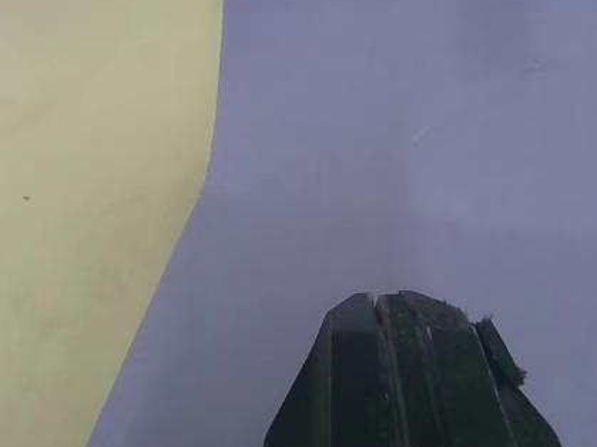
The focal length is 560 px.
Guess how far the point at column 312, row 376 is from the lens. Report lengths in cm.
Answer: 6.7 cm.
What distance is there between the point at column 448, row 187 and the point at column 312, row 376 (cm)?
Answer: 5.7 cm.
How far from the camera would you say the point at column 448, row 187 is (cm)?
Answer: 10.9 cm.
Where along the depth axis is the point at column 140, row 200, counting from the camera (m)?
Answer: 0.124 m.
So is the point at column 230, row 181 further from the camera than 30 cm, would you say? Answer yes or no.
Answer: No.
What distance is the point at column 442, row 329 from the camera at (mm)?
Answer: 70 mm.
